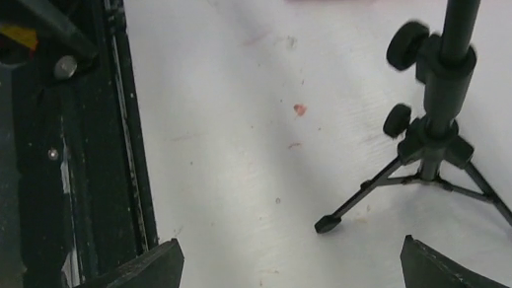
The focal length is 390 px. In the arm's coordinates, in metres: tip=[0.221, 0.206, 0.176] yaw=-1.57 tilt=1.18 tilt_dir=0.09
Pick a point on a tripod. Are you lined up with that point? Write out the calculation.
Tripod: pixel (445, 59)
Spot straight below the gripper: (343, 284)
Error right in the image: about 0.064 m
Error up in the image: about 0.070 m
Image right, in the arm's axes = (cos(yaw), sin(yaw)) = (cos(-1.57), sin(-1.57)) = (0.001, -1.000)
Image up, in the arm's axes = (-sin(yaw), cos(yaw)) = (1.000, 0.001)
Move = error right * image right + error up * image up = 0.064 * (0.001, -1.000) + 0.070 * (1.000, 0.001) = (0.070, -0.064) m
New position = tip + move = (0.221, 0.206) + (0.070, -0.064) = (0.291, 0.142) m
Distance to move = sqrt(0.070^2 + (-0.064)^2) = 0.095 m
Lined up (within 0.02 m)? 0.095 >= 0.02, so no
